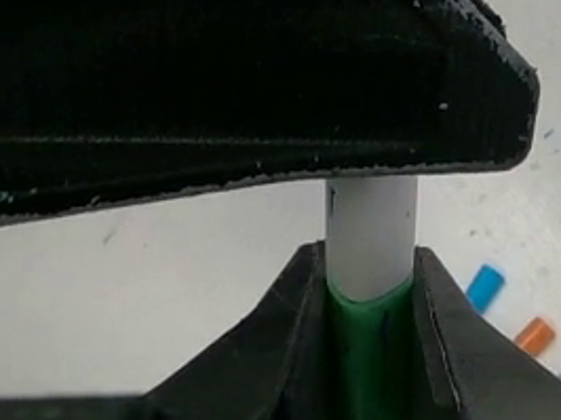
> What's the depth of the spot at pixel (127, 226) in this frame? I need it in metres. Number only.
0.484
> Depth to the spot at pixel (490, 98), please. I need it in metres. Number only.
0.091
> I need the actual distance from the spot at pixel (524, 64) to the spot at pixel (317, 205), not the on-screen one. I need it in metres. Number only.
0.352
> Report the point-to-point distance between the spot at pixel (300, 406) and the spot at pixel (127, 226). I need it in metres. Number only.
0.408
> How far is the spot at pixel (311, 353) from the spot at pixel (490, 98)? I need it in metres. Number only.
0.037
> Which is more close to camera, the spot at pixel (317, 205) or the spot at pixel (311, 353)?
spot at pixel (311, 353)
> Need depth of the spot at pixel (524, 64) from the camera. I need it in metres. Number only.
0.092
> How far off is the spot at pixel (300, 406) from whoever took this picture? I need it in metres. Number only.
0.086
